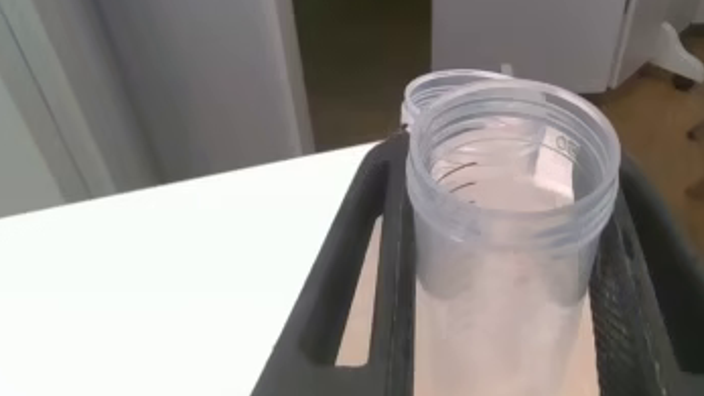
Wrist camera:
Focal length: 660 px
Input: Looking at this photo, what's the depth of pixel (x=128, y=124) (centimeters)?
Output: 109 cm
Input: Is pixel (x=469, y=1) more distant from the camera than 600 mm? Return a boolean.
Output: true
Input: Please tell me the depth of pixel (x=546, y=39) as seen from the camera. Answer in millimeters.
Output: 1310 mm
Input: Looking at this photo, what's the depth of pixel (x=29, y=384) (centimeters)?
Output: 23 cm
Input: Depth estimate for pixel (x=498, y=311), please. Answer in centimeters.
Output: 11 cm
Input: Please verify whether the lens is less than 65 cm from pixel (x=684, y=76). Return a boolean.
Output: false
